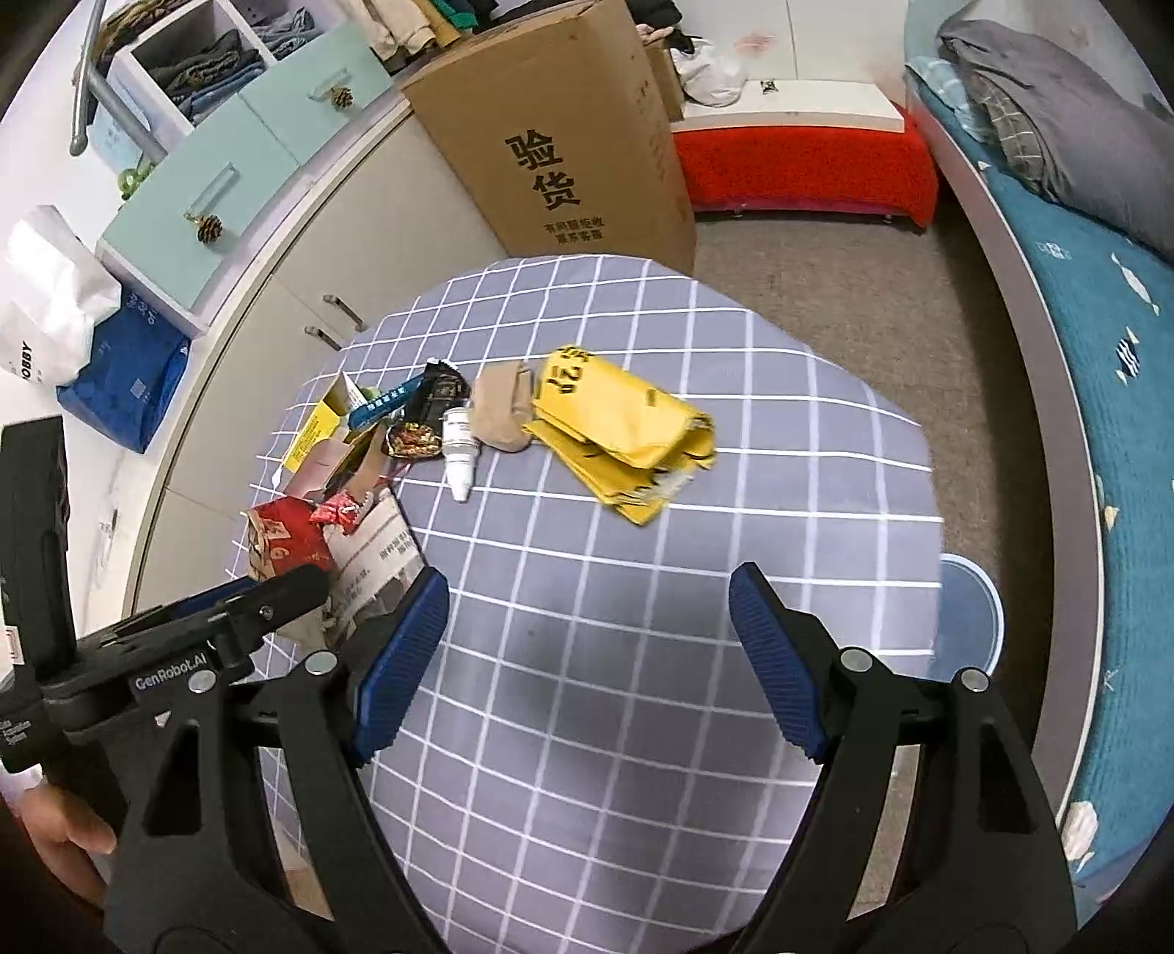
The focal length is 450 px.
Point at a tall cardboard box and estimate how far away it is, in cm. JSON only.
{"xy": [566, 140], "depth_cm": 77.9}
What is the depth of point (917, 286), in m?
0.964
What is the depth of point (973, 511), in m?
0.710
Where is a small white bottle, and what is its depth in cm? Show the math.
Pixel: (459, 448)
Edge pixels: (456, 406), (466, 501)
Apparent size = sqrt((466 - 456)**2 + (501 - 406)**2) = 96 px
Physical size ~ 6.1 cm
Distance = focal length * physical size / apparent size = 450 * 6.1 / 96 = 28.6 cm
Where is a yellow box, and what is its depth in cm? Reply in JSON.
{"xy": [316, 426], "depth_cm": 28.2}
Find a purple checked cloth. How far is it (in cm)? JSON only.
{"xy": [661, 698], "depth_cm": 19.4}
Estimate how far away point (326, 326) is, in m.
0.694
